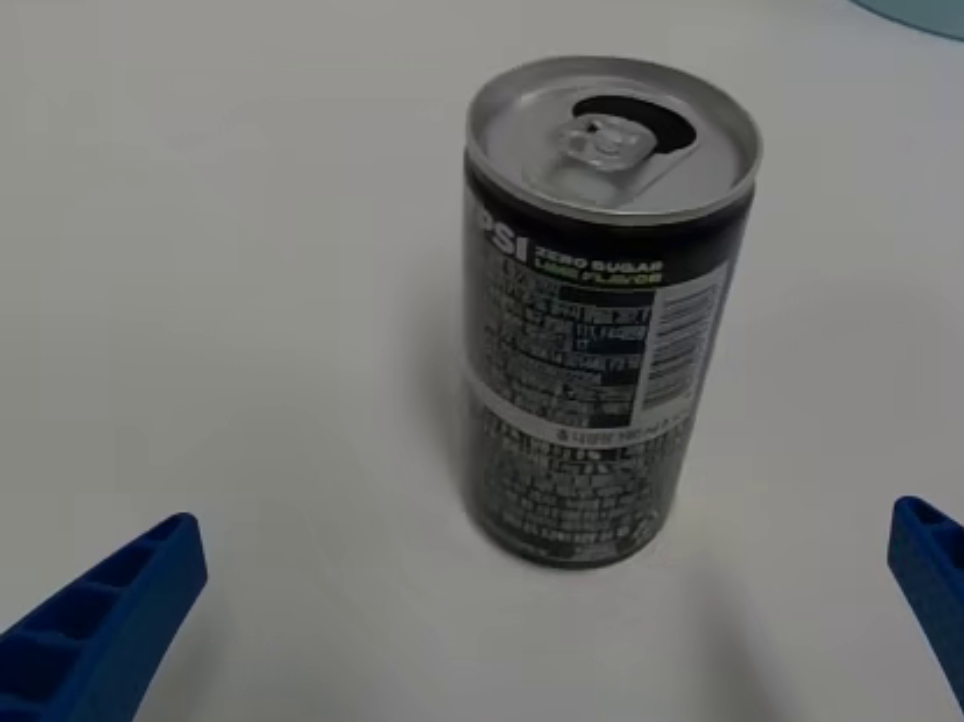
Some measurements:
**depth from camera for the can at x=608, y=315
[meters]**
0.152 meters.

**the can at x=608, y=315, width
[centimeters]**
4.7 centimeters.

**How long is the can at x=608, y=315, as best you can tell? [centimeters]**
10.6 centimeters.

